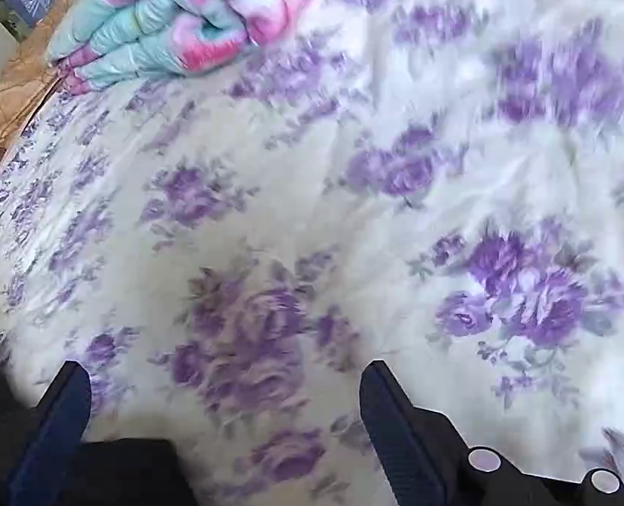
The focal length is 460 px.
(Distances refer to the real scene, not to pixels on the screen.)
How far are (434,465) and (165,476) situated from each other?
0.416 feet

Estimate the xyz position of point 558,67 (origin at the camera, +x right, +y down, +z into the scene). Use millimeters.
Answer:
(134, -94, 202)

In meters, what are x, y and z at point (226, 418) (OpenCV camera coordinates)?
(-0.035, 0.071, 0.186)

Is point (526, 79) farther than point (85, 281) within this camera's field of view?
No

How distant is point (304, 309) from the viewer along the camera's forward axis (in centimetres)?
20.1

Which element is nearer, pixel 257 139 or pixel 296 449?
pixel 296 449

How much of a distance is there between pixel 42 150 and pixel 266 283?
1.491ft

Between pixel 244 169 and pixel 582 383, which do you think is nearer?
pixel 582 383

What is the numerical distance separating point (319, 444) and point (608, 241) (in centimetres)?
13.3

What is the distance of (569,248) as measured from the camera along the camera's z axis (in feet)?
0.511

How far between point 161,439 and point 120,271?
0.123m

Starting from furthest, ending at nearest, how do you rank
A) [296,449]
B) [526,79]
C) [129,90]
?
[129,90]
[526,79]
[296,449]

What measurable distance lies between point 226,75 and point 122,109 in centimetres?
15.8

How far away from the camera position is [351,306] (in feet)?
0.627

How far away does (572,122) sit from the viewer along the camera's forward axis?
0.599ft

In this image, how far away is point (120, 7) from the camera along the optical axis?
0.346m

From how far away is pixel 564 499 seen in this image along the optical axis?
7.6cm

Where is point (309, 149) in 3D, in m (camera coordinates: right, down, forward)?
(-0.001, -0.059, 0.260)

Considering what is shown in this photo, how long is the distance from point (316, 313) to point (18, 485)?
146 millimetres

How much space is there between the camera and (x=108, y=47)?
415mm

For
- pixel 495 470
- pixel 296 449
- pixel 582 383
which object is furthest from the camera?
pixel 296 449

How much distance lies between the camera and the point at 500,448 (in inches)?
5.15

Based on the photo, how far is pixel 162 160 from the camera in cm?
32.0
